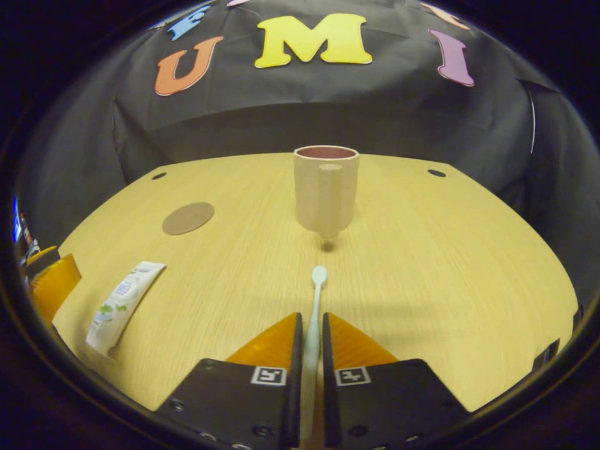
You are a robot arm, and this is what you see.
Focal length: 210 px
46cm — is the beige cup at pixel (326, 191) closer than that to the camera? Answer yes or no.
Yes
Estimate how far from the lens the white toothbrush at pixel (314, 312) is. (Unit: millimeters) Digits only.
145
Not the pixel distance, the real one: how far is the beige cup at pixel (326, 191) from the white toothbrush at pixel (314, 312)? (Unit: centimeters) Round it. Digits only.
12
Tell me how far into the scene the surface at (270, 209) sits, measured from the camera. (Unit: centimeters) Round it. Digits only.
30
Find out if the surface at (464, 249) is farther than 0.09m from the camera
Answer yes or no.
Yes
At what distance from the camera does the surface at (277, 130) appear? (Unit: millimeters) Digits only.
556
